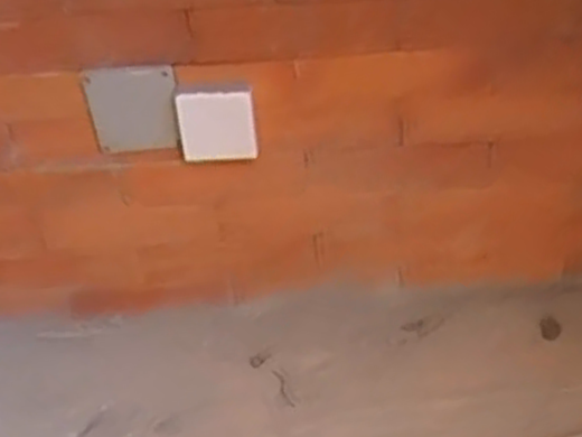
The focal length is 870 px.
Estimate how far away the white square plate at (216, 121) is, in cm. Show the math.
Endpoints: (177, 127), (256, 127)
Actual span ≈ 9.3 cm
Span in the image = 256 - 177 = 79 px
Distance from the camera = focal length * actual span / span in the image = 870 * 9.3 / 79 = 102.4 cm
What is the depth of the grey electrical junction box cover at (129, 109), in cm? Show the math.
Endpoints: (82, 85), (175, 85)
Actual span ≈ 10.9 cm
Span in the image = 175 - 82 = 93 px
Distance from the camera = focal length * actual span / span in the image = 870 * 10.9 / 93 = 102.0 cm
